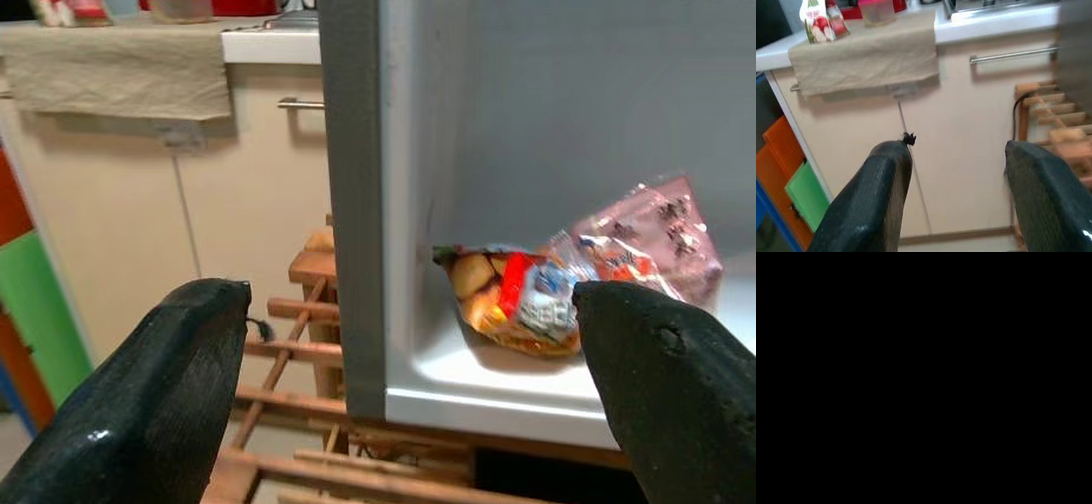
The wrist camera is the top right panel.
Estimate how far from the lens the pink-lidded tub at (876,10) is.
Answer:
Roughly 68.1 cm from the viewpoint.
How far is the small carton at (817,14) from where the picture was taken?
Answer:
59.8 cm or so.
Which is further into the scene, the surface at (903,174) or the surface at (1016,80)?
Answer:
The surface at (1016,80) lies farther out.
Tell me the distance from the camera to the surface at (947,103).
Answer:
68.3 cm from the camera.
Next: depth of the surface at (796,240) minus depth of the surface at (968,19).
Answer:
About 24.2 cm.
Estimate how far from the lens the surface at (876,178) is.
Answer:
Its depth is about 6.9 cm.
